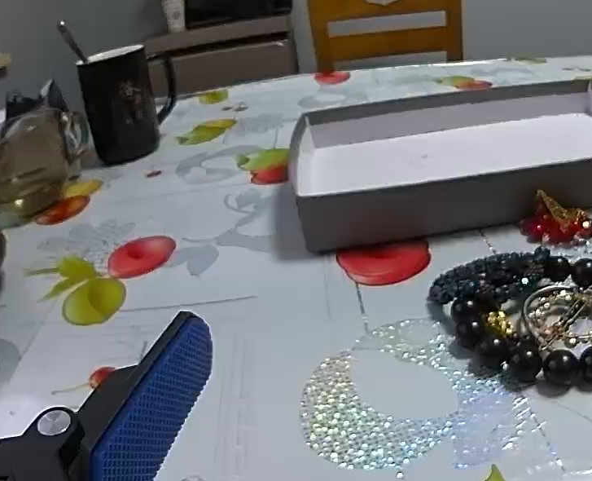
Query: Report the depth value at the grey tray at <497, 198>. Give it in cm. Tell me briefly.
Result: Roughly 27.8 centimetres.
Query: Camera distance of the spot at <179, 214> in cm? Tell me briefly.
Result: Estimated at 38.6 centimetres.
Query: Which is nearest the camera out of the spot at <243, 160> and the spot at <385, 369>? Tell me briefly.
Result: I'd say the spot at <385, 369>.
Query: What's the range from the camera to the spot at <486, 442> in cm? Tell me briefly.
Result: The depth is 16.3 centimetres.
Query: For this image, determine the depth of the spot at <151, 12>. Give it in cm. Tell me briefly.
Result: It's about 147.0 centimetres away.
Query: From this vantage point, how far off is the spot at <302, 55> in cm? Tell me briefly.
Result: The depth is 151.9 centimetres.
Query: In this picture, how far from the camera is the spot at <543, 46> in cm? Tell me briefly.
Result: 144.1 centimetres or so.
